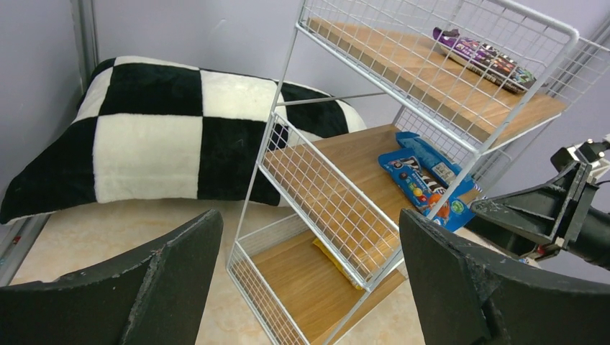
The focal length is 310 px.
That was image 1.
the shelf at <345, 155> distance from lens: 44 cm
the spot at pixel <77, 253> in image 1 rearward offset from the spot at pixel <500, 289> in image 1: 40 cm
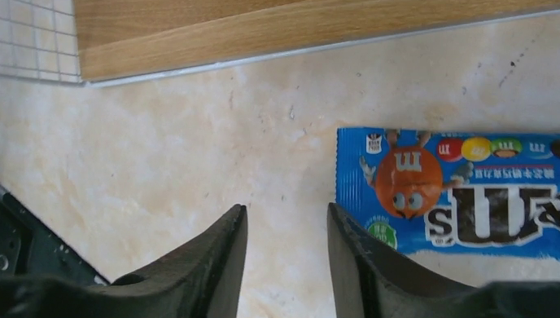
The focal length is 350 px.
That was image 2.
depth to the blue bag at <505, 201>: 14 cm
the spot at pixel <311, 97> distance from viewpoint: 18 cm
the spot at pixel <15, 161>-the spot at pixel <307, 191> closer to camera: The spot at pixel <307, 191>
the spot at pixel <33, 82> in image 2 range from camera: 28 cm
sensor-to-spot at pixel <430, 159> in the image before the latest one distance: 46 cm
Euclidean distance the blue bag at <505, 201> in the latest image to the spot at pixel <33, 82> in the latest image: 33 cm
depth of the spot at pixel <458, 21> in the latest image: 14 cm
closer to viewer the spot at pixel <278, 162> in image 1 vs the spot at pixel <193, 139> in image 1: The spot at pixel <278, 162> in image 1
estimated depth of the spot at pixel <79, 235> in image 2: 27 cm
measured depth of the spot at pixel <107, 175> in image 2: 25 cm
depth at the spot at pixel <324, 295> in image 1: 53 cm
